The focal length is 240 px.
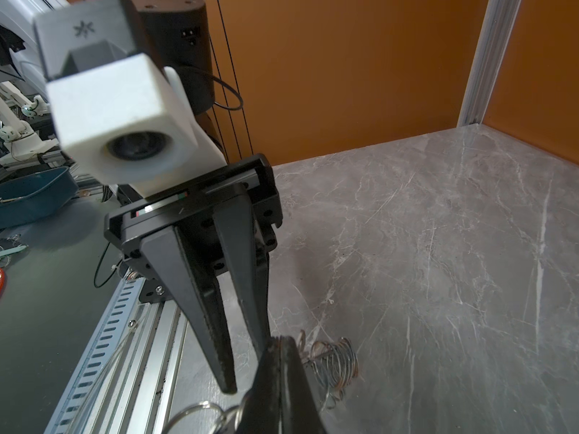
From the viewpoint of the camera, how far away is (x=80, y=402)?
27.4 cm

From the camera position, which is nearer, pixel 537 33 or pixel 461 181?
pixel 461 181

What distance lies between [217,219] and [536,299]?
0.376 metres

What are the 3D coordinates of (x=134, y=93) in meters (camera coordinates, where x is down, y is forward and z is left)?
(-0.034, 0.068, 0.045)

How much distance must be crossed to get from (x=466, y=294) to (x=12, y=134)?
145.5 cm

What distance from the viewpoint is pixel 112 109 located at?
0.068 m

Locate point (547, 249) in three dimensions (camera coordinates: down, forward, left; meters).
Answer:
(0.040, 0.347, -0.349)

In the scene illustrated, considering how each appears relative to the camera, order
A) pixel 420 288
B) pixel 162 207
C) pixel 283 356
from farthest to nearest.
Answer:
pixel 420 288 → pixel 162 207 → pixel 283 356

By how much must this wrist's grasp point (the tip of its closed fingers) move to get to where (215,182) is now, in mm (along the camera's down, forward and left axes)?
(-67, 49, 40)

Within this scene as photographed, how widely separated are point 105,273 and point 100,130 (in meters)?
0.460

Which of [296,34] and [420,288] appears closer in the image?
[420,288]

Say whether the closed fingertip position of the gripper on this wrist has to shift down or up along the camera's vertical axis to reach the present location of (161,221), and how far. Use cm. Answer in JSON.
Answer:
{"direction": "up", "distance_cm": 4.5}

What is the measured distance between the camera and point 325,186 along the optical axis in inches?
21.04

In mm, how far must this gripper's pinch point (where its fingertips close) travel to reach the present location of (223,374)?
35

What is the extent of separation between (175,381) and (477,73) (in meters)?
0.881

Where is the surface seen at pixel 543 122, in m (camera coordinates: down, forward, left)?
(-0.193, 0.543, -0.547)

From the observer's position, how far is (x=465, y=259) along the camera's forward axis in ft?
1.151

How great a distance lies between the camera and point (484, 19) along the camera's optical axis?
0.576 metres

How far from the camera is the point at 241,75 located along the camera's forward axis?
0.567 m

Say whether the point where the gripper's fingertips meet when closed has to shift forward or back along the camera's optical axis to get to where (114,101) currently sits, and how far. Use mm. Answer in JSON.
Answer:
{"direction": "back", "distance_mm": 28}

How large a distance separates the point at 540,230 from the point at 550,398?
23.4 cm

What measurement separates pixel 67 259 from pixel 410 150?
776mm

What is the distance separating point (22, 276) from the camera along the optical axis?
443 millimetres

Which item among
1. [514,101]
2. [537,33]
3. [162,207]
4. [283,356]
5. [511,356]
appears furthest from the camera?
[514,101]

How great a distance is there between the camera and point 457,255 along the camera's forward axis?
1.170 feet

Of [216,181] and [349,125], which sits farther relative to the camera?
[349,125]

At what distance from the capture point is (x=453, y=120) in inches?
27.96
